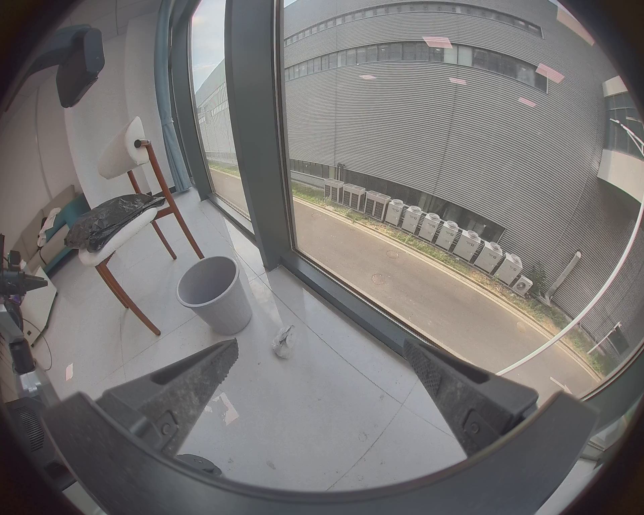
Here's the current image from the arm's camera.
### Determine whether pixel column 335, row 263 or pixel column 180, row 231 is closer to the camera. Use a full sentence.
For pixel column 335, row 263 versus pixel column 180, row 231, closer to the camera is pixel column 335, row 263.

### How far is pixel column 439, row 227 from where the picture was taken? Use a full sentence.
Relative to the camera, pixel column 439, row 227 sits at a depth of 14.3 inches.

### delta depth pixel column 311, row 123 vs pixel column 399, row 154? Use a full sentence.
From the viewpoint, pixel column 311, row 123 is farther than pixel column 399, row 154 by approximately 4.3 inches.

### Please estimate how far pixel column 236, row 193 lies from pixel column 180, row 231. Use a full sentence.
The real-world distance between pixel column 236, row 193 and pixel column 180, row 231 is approximately 23.0 inches.

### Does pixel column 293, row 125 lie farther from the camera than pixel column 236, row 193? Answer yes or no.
no

